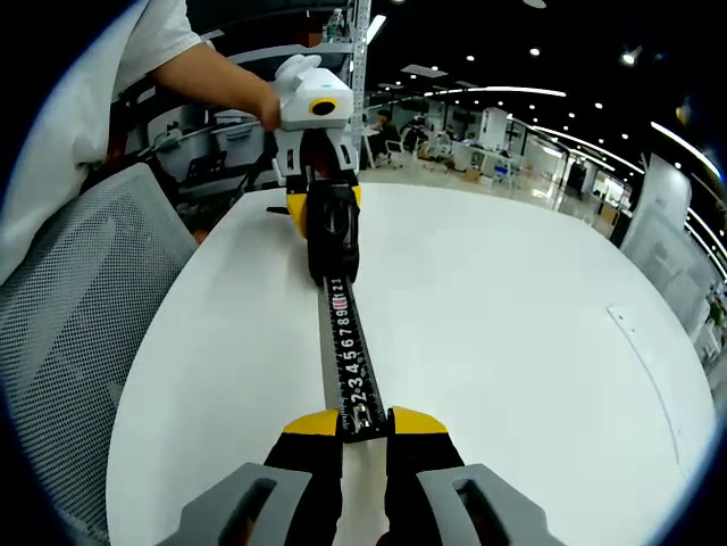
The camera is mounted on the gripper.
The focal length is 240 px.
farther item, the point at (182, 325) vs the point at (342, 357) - The point at (182, 325).
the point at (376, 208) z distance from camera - 15 inches.
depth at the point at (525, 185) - 146 inches.
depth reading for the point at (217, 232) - 12 inches.
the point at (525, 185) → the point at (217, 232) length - 203 inches.
